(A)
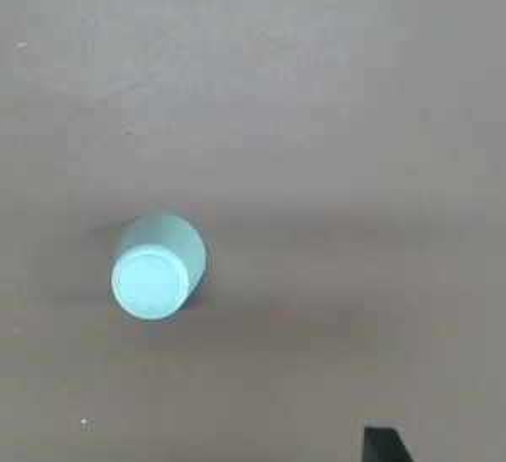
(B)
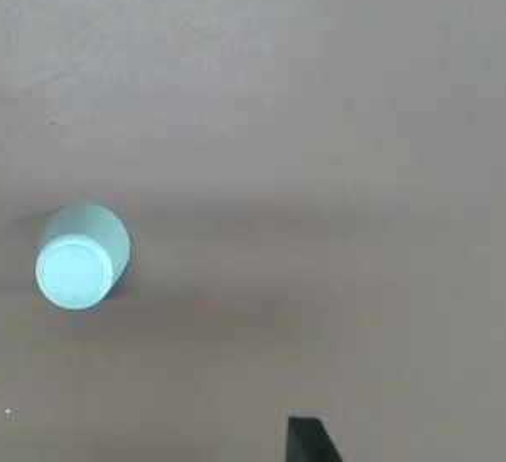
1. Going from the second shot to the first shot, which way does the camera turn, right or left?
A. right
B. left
B
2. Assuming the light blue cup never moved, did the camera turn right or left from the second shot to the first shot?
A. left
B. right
A
